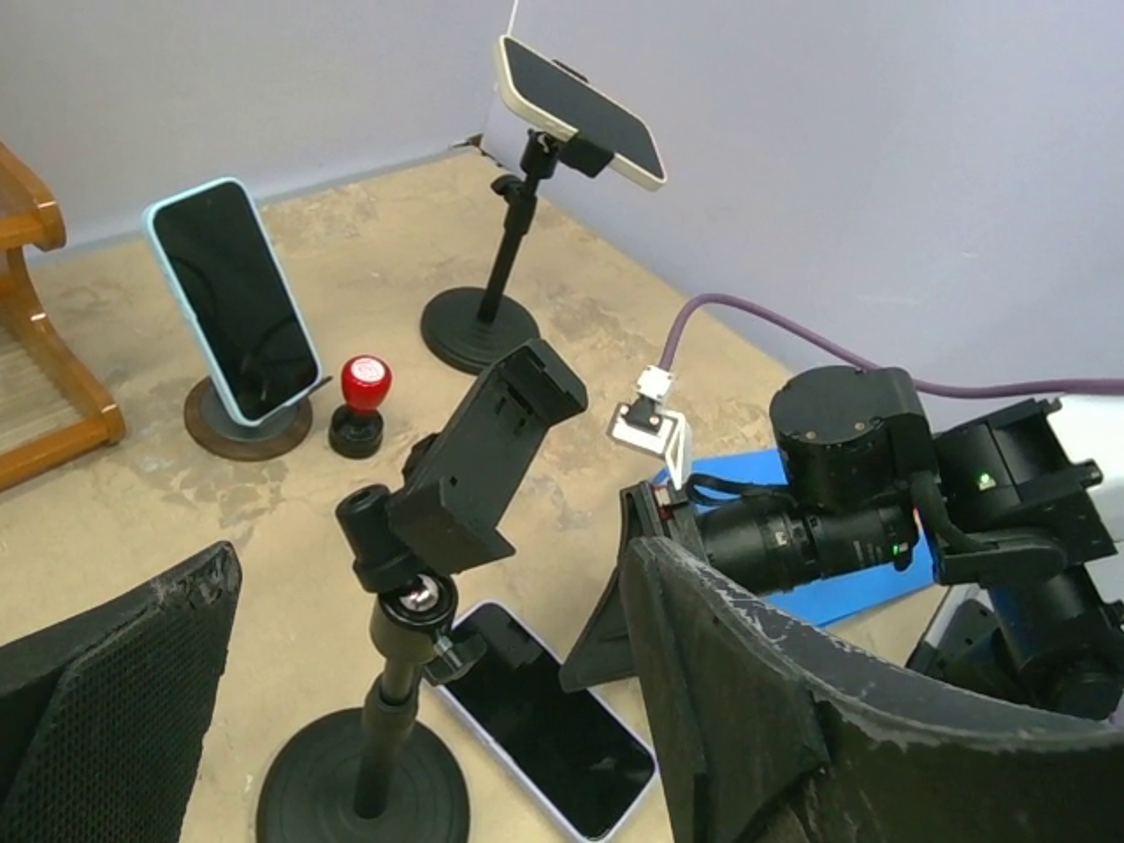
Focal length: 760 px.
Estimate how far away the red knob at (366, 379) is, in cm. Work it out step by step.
Physical span ≈ 3.9 cm
Opposite edges: (366, 355), (366, 411)
Span in the image = 411 − 355 = 56 px
Distance = focal length × physical span ÷ span in the image = 760 × 3.9 ÷ 56 = 52.9 cm
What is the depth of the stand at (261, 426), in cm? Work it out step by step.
Physical span ≈ 9.1 cm
Opposite edges: (183, 411), (307, 436)
Span in the image = √((307 − 183)² + (436 − 411)²) = 126 px
Distance = focal length × physical span ÷ span in the image = 760 × 9.1 ÷ 126 = 54.9 cm
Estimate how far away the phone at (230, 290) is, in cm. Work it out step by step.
Physical span ≈ 14.8 cm
Opposite edges: (188, 189), (280, 408)
Span in the image = √((280 − 188)² + (408 − 189)²) = 238 px
Distance = focal length × physical span ÷ span in the image = 760 × 14.8 ÷ 238 = 47.3 cm
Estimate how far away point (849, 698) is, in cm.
7.4
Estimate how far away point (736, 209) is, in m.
0.81
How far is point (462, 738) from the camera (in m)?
0.45
